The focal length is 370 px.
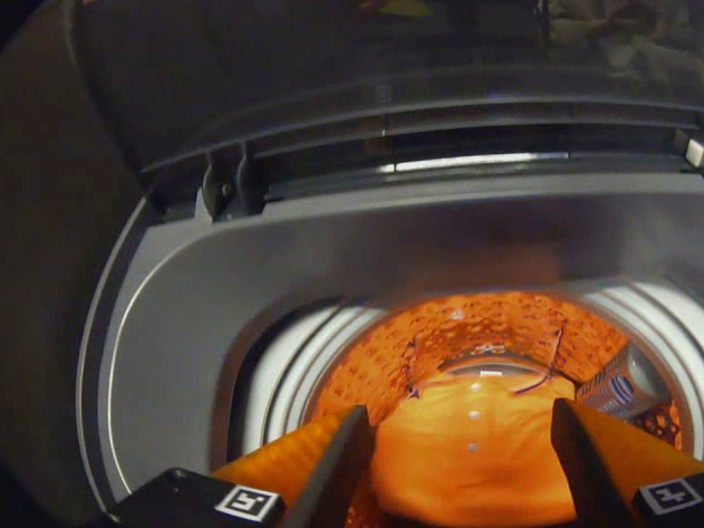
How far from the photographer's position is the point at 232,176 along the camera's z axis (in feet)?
0.511

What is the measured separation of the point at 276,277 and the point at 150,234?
7.5 cm

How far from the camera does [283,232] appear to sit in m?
0.130

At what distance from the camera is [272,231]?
0.130 metres

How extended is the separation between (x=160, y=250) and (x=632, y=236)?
190 millimetres

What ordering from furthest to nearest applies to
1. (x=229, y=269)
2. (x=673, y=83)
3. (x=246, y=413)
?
(x=246, y=413) → (x=229, y=269) → (x=673, y=83)

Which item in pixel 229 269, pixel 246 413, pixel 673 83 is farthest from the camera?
pixel 246 413

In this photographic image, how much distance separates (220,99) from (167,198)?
71mm

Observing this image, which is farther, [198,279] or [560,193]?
[198,279]

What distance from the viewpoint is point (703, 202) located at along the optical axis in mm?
81

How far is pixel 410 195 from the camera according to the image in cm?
11.1

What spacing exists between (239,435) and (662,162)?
253mm

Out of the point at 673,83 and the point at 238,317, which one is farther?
the point at 238,317

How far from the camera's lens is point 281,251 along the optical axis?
0.453 feet

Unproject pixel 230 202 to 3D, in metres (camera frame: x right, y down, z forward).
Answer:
(-0.055, -0.030, 0.155)

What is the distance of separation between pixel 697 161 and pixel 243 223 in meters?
0.174

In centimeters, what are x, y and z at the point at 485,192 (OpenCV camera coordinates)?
(3.9, -2.5, 10.2)

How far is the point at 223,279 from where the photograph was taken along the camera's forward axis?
5.98 inches

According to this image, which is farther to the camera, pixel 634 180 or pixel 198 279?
pixel 198 279

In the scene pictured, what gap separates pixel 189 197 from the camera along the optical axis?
170 mm

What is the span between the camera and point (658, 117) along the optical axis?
90 mm

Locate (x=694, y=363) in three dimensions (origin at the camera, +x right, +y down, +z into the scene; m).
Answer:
(0.162, 0.058, 0.113)
